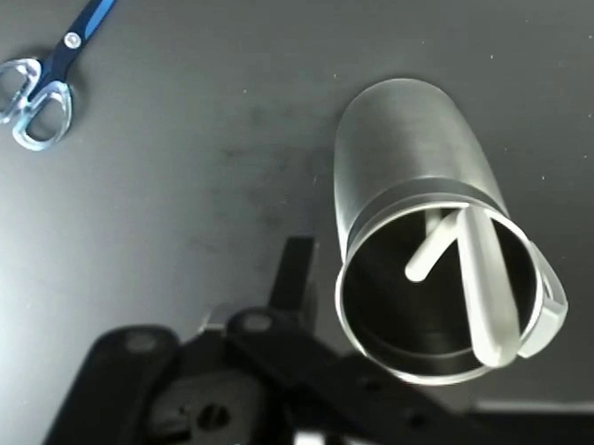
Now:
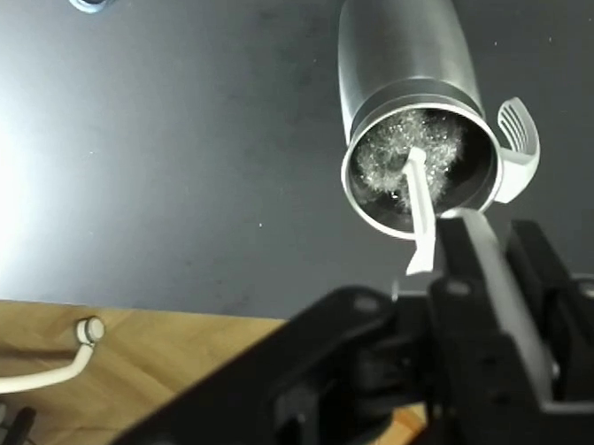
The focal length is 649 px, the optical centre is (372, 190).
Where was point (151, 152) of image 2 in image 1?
[98, 304]
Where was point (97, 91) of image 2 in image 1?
[41, 235]
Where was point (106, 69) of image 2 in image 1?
[52, 211]
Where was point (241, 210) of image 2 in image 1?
hidden
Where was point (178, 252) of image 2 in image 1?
hidden
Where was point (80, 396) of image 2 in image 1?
out of view
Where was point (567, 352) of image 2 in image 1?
on the gripper
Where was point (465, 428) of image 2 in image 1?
on the gripper
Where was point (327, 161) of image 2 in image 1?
hidden
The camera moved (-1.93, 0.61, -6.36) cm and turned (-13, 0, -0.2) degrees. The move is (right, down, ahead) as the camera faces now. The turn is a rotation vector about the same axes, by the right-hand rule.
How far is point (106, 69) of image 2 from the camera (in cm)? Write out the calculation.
Match in image 1: (52, 211)
Lens distortion: small
With the camera's turn undone = (52, 211) rotated by (13, 0, 0.2) degrees = (46, 61)
Disparity in x = 46 - 106 = -60 px
Pixels from centre = 46 - 372 = -326 px
Depth = (focal length * move right - pixels from centre * move ahead) / disparity = (649 * (-1.93) - (-326) * (-6.36)) / (-60) = (-1252.57 - 2073.36) / (-60) = -3325.93 / (-60) = 55.4 cm
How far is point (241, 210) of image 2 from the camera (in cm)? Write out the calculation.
Match in image 1: hidden, so can't triangulate
Estimated depth: about 63.2 cm
